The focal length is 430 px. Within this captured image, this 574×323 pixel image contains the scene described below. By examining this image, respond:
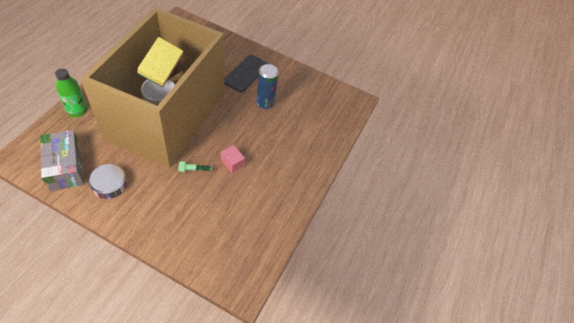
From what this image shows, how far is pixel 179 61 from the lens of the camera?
113.0 centimetres

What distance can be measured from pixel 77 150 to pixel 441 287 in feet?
4.79

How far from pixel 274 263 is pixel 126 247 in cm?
33.8

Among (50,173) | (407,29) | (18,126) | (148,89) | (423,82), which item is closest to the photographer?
(50,173)

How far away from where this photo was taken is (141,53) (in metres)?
1.12

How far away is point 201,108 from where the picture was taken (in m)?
1.16

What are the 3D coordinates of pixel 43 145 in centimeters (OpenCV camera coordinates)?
(-58.3, -3.9, 103.1)

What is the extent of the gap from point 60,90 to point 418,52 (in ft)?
6.94

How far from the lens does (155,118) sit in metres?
0.96

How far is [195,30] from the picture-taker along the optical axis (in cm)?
111.4

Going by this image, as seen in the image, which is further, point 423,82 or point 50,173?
point 423,82

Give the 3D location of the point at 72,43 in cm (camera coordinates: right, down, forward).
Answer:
(-116.1, -63.9, 232.6)

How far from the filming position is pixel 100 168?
1045 mm

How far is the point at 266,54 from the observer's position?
4.580 ft

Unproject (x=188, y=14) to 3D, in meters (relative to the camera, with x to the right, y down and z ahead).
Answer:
(-0.335, -0.501, 1.465)

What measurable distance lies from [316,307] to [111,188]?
38.54 inches

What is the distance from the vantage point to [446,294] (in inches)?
69.38

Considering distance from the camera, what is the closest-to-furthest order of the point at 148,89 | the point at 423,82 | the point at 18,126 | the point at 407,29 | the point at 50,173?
the point at 50,173, the point at 148,89, the point at 18,126, the point at 423,82, the point at 407,29

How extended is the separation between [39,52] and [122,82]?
1.51 metres

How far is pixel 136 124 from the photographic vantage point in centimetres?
100.8

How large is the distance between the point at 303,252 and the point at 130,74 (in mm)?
1025

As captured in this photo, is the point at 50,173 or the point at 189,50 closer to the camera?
the point at 50,173
